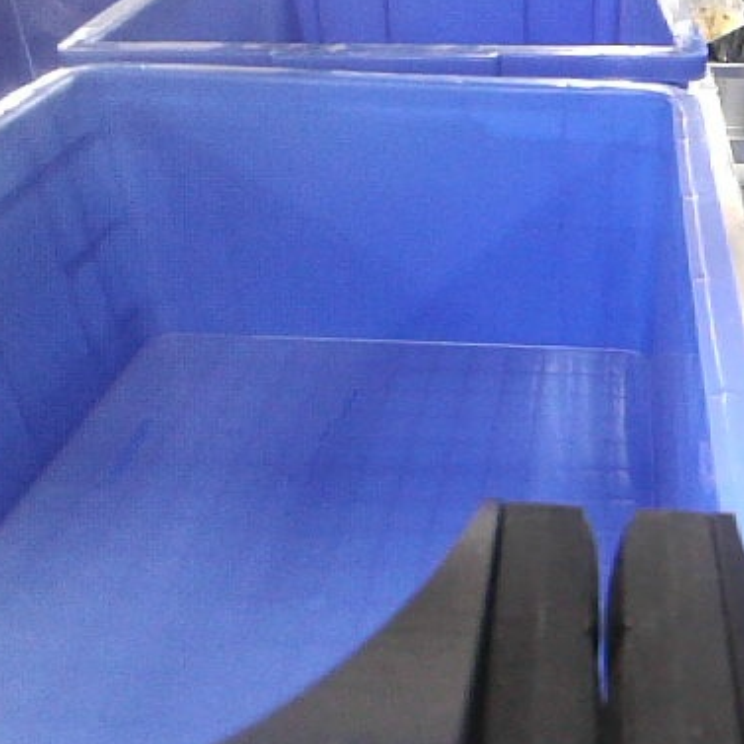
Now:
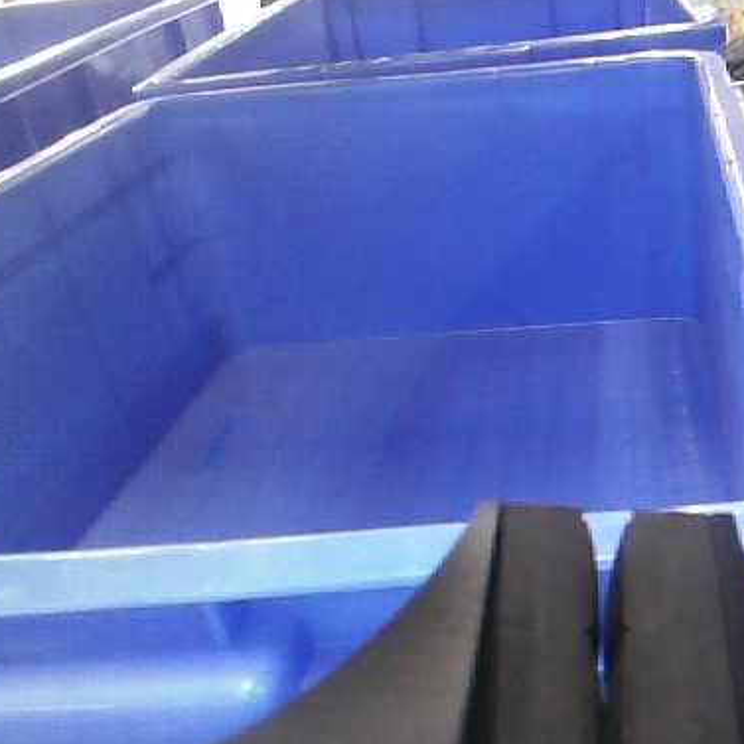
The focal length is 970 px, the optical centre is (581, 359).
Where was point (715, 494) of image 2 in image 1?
hidden
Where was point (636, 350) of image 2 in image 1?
[579, 384]
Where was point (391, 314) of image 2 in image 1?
[326, 316]
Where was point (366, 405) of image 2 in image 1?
[291, 420]
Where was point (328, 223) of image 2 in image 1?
[266, 218]
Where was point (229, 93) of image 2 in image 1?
[166, 71]
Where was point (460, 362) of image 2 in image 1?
[395, 378]
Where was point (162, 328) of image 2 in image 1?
[75, 320]
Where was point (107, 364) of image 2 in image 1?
[11, 367]
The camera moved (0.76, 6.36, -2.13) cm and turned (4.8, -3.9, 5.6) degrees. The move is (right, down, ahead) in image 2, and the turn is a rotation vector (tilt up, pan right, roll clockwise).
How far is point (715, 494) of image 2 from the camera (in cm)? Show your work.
Match in image 1: hidden, so can't triangulate
Estimated depth ≈ 44.3 cm
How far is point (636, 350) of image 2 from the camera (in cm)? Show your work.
Match in image 1: (579, 384)
Lens distortion: small
Corrected for the turn = (579, 384) rotated by (-4.8, 3.9, -5.6) degrees = (652, 463)
Parallax in y = 463 − 350 = 113 px
Pixels from centre = 463 − 359 = 104 px
Depth = (focal length × move down − pixels from centre × move ahead) / parallax = (970 × 6.36 − 104 × (-2.13)) / 113 = (6169.2 − (-221.52)) / 113 = 6390.72 / 113 = 56.6 cm
